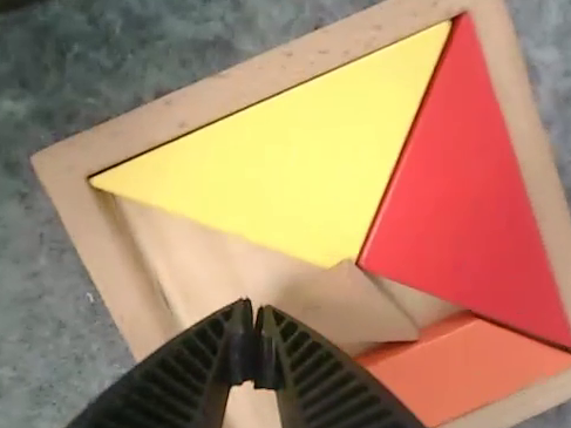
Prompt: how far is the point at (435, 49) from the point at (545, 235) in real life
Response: approx. 5.9 cm

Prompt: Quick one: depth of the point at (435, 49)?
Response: approx. 13.3 cm

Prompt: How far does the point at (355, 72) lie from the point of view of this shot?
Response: approx. 13.3 cm

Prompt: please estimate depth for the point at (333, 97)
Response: approx. 13.3 cm

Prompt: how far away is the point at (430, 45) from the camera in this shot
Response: approx. 13.3 cm

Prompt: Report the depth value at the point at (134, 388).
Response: approx. 9.5 cm

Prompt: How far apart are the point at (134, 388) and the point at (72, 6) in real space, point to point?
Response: approx. 9.3 cm

